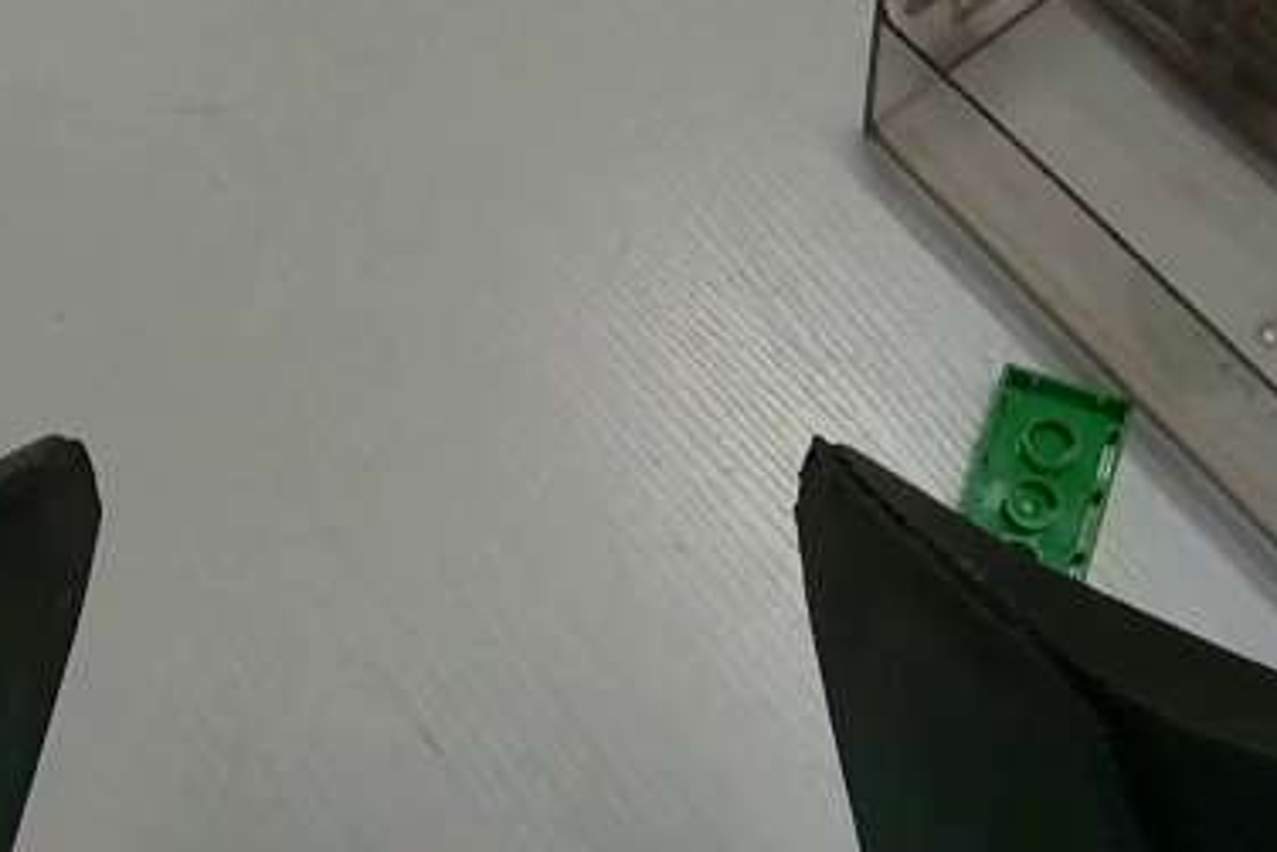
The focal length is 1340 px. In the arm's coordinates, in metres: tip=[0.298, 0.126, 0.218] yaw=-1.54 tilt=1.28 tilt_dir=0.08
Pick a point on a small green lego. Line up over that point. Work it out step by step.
Small green lego: at (1047, 453)
Spot straight below the gripper: (610, 694)
Gap right in the picture ≈ 0.111 m
Gap up in the picture ≈ 0.056 m
Picture right, in the arm's axes = (cos(yaw), sin(yaw)) = (cos(-1.54), sin(-1.54)) = (0.031, -1.000)
Picture up, in the arm's axes = (-sin(yaw), cos(yaw)) = (1.000, 0.031)
Move = gap right × picture right + gap up × picture up = 0.111 × (0.031, -1.000) + 0.056 × (1.000, 0.031) = (0.059, -0.109) m
Target = tip + move = (0.298, 0.126) + (0.059, -0.109) = (0.357, 0.017) m
Distance to move = √(0.059² + (-0.109)²) = 0.124 m
Lined up before moving (within 0.02 m)? 0.124 ≥ 0.02, so no
